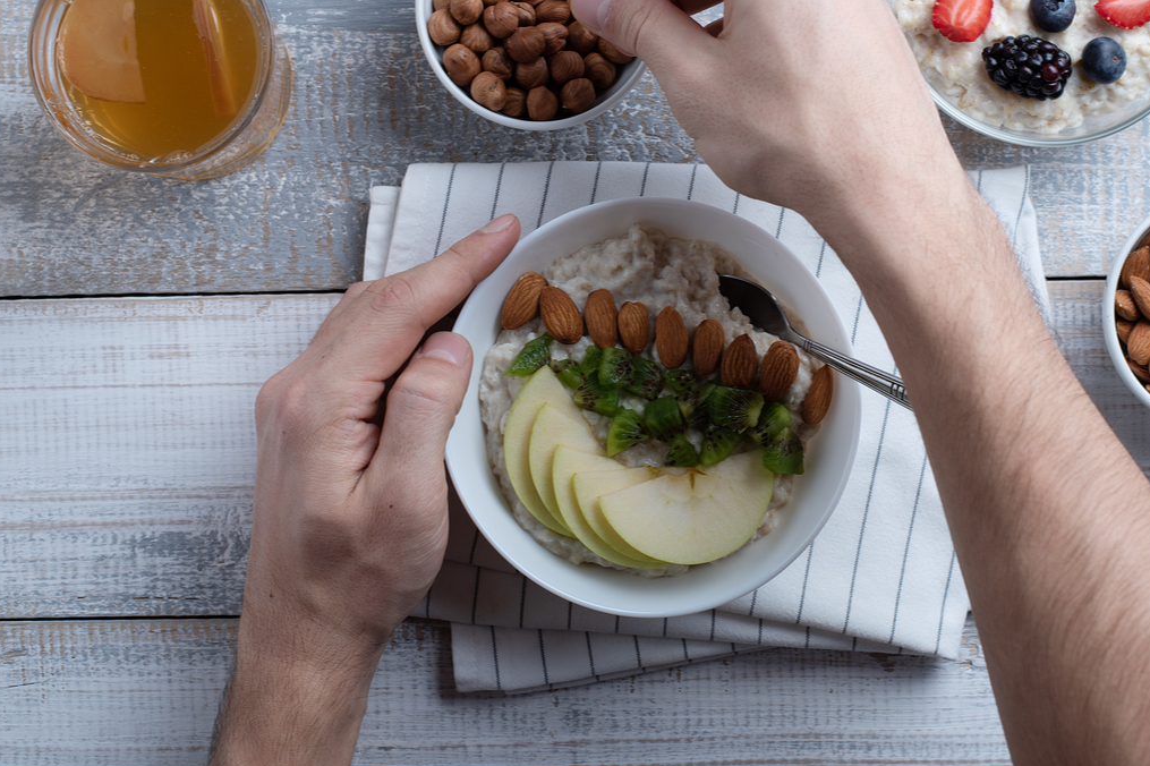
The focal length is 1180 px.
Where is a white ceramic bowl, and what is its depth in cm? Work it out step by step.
Position in the image: (818, 451)
Edges: (650, 614), (663, 198)
Size in pixels = sqrt((663 - 650)^2 + (614 - 198)^2) = 416 px
True size ≈ 16.4 cm
Distance = focal length * true size / size in pixels = 1180 * 16.4 / 416 = 46.5 cm
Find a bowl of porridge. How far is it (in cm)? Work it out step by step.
Position in the image: (744, 492)
Edges: (630, 198), (659, 614)
Size in pixels = sqrt((659 - 630)^2 + (614 - 198)^2) = 417 px
True size ≈ 16.5 cm
Distance = focal length * true size / size in pixels = 1180 * 16.5 / 417 = 46.7 cm
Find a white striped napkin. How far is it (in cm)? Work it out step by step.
Position in the image: (809, 597)
Edges: (374, 199), (950, 657)
Size in pixels = sqrt((950 - 374)^2 + (657 - 199)^2) = 736 px
True size ≈ 31.3 cm
Distance = focal length * true size / size in pixels = 1180 * 31.3 / 736 = 50.2 cm
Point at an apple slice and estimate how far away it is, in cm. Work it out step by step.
Position in the image: (693, 510)
Edges: (613, 529), (771, 492)
Size in pixels = sqrt((771 - 613)^2 + (529 - 492)^2) = 162 px
True size ≈ 6.2 cm
Distance = focal length * true size / size in pixels = 1180 * 6.2 / 162 = 45.2 cm
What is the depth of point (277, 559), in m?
0.441
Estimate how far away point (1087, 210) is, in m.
0.528
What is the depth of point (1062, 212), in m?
0.528
